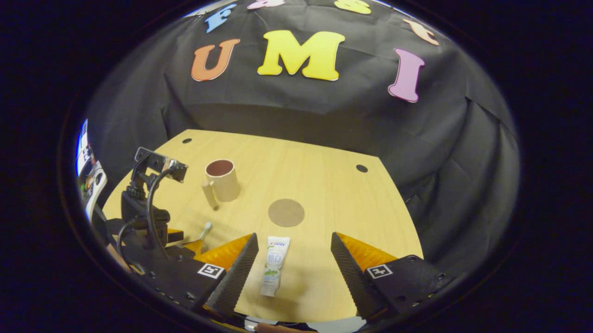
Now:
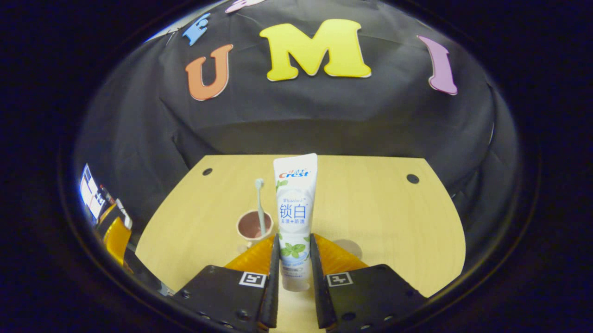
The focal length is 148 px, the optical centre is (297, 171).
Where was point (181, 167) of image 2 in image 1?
[162, 136]
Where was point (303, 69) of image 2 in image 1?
[286, 68]
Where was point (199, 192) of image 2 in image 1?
[177, 155]
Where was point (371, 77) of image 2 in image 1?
[338, 81]
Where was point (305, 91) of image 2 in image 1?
[283, 85]
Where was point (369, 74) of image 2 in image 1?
[336, 78]
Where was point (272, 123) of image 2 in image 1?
[250, 107]
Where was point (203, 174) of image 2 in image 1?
[182, 142]
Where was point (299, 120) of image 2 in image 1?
[272, 108]
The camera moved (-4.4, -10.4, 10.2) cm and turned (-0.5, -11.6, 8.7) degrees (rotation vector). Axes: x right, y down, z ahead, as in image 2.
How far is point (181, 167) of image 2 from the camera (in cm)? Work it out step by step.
In image 1: (162, 136)
Lens distortion: too large to triangulate
Estimated depth ~ 80.2 cm
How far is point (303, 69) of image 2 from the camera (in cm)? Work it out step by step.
In image 1: (286, 68)
Lens distortion: too large to triangulate
Estimated depth ~ 40.0 cm
